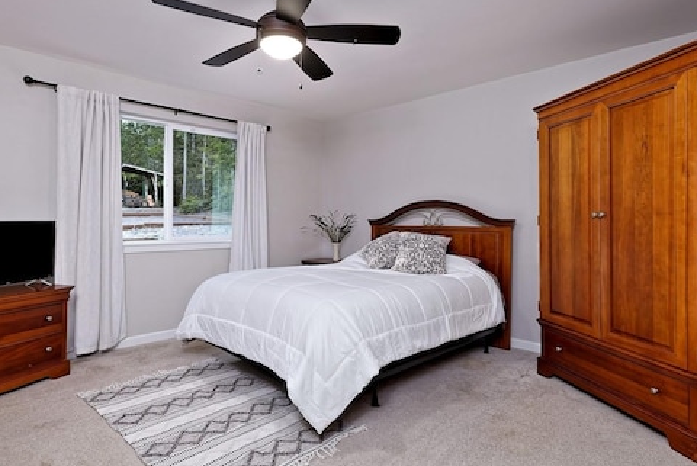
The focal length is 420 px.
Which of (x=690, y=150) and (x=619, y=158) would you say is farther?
(x=619, y=158)

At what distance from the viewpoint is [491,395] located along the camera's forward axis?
287cm

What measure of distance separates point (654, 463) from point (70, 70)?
4.88 meters

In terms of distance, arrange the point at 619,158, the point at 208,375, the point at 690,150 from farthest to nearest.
the point at 208,375 > the point at 619,158 > the point at 690,150

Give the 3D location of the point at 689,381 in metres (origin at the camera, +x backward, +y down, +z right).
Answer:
(-2.16, 0.75, 1.73)

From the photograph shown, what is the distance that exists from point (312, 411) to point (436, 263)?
182 cm

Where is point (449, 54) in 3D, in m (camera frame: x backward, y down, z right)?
(-3.37, -1.46, 0.82)

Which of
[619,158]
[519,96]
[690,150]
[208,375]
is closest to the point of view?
[690,150]

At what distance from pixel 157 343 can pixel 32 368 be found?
1.15 metres

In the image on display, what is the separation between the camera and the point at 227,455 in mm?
2127

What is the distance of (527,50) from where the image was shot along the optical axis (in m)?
3.30

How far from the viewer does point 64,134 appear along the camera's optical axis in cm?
346

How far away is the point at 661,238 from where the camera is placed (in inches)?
91.1

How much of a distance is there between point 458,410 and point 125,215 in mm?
3412

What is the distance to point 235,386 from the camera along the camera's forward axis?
2.97m

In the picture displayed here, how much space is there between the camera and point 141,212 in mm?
4122

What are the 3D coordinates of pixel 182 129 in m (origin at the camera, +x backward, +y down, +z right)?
(-4.36, -1.10, -1.77)

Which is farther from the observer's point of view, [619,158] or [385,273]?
[385,273]

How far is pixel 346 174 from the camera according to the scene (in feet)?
18.1

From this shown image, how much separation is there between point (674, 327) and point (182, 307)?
405cm

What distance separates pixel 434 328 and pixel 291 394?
3.72 feet

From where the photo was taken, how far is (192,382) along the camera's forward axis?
9.99 ft

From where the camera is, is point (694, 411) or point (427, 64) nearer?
point (694, 411)
